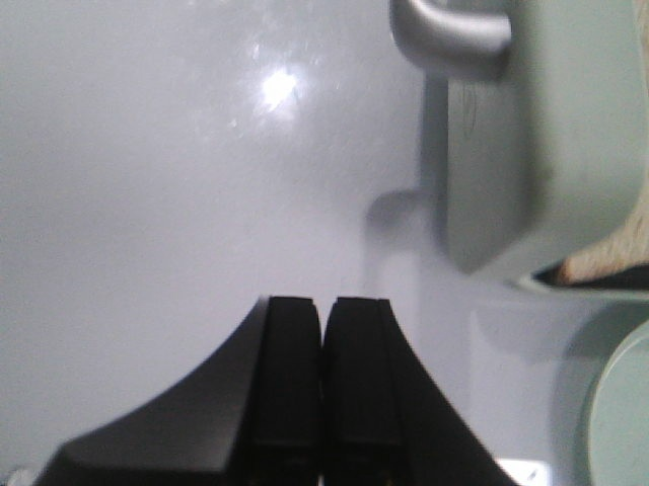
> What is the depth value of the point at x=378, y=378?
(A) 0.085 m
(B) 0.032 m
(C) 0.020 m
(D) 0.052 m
A
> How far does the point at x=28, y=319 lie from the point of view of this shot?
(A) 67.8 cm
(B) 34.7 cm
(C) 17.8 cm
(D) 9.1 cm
B
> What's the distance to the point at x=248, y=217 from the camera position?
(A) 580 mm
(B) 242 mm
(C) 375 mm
C
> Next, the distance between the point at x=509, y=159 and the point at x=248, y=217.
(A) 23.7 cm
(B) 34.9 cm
A
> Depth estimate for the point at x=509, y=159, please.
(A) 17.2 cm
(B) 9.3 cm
A
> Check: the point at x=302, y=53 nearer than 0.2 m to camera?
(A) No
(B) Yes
A
